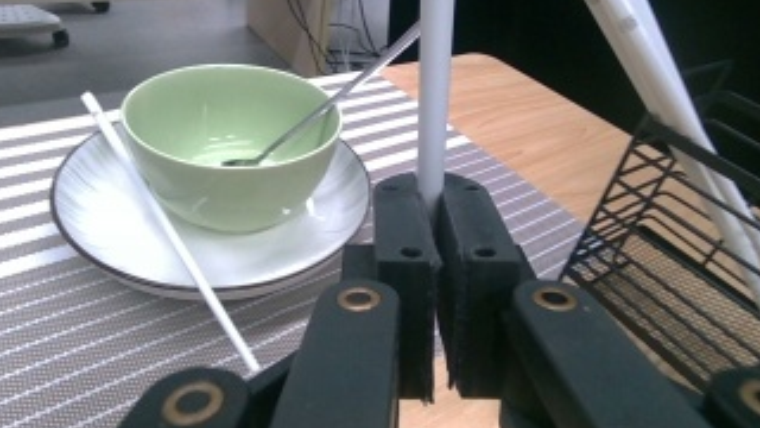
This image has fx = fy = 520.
d(the green bowl located at 207,112, the grey striped placemat located at 22,348) = 16.7 cm
the green bowl located at 207,112 measured width = 10.2 cm
the white plate located at 252,265 depth value = 28.7 cm
the metal spoon located at 404,39–the white chopstick located at 89,98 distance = 21.0 cm
farther from camera (the grey striped placemat located at 22,348 vs the green bowl located at 207,112) = the green bowl
